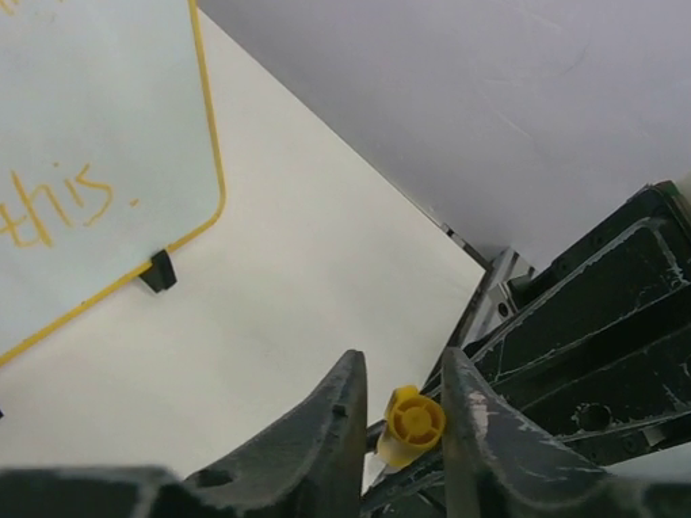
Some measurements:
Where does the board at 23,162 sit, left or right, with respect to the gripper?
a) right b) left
b) left
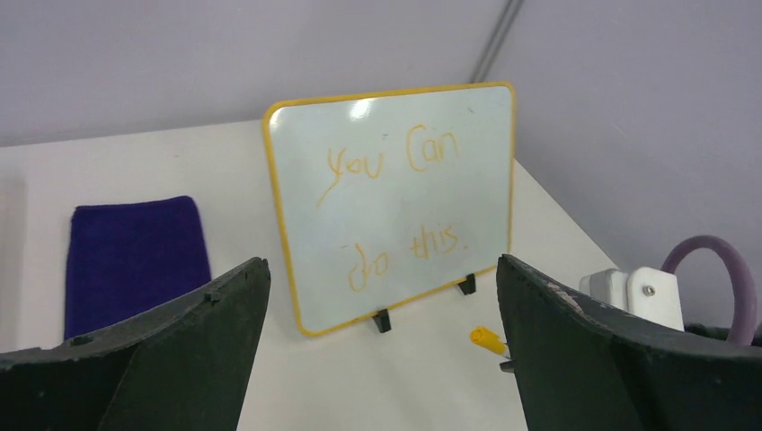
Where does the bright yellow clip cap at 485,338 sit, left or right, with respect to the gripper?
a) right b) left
a) right
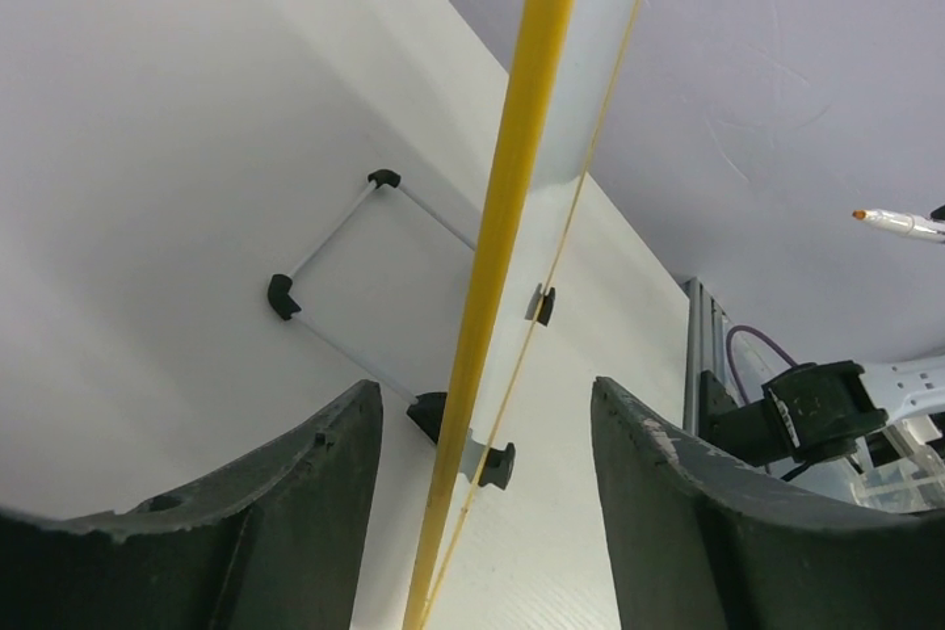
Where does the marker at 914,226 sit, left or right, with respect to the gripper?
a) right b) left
a) right
